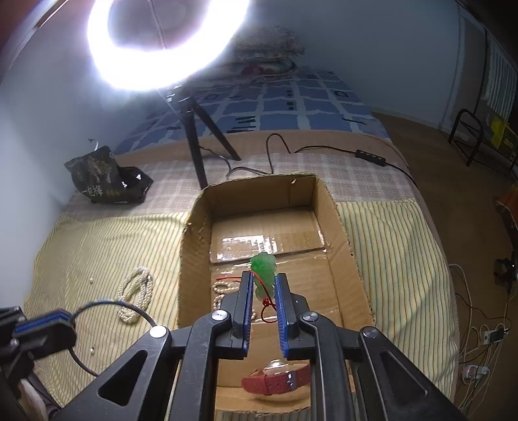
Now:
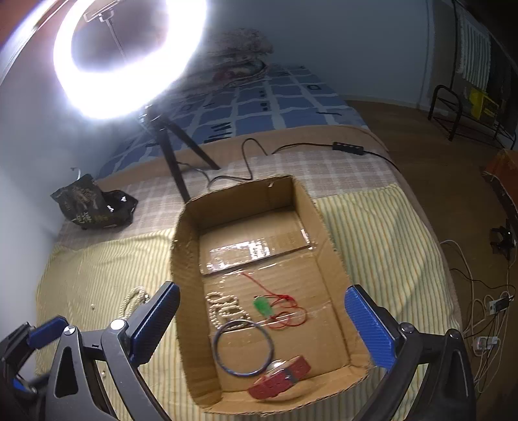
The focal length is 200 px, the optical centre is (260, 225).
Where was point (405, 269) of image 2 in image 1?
[414, 284]
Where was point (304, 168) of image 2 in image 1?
[326, 171]
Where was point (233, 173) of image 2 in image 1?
[254, 165]
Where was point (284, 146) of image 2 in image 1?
[307, 146]
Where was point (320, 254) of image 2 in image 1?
[335, 257]
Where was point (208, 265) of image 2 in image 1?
[218, 253]
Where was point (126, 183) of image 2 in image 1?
[142, 162]
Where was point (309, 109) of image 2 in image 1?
[335, 114]
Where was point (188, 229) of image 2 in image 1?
[203, 214]
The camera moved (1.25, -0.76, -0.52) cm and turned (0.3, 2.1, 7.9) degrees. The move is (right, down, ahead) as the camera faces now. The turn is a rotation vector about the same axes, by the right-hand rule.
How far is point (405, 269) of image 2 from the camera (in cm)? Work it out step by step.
Match in image 1: (414, 284)
Lens distortion: too large to triangulate
Depth ~ 21.8 cm
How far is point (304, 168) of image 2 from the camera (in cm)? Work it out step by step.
Match in image 1: (326, 171)
Lens distortion: small
With the camera's turn undone = (326, 171) rotated by (-0.3, -2.1, -7.9) degrees = (310, 165)
Shift in x = 310 - 304 = 6 px, too small to triangulate
Depth ~ 36.3 cm
